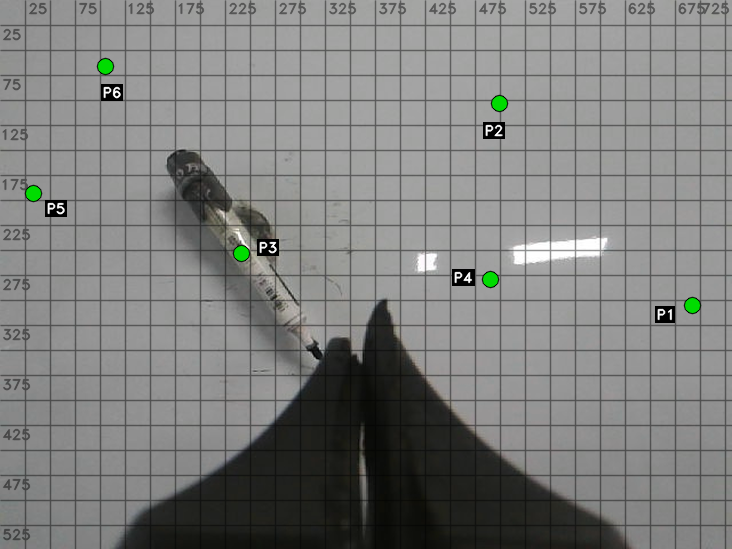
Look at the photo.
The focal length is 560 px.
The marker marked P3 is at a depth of 30.2 cm.
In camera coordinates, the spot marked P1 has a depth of 31.9 cm.
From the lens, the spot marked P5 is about 33.5 cm away.
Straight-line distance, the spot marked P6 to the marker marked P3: 15.1 cm.
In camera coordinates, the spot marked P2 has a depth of 33.6 cm.
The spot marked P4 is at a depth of 32.4 cm.
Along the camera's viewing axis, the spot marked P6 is 34.3 cm out.
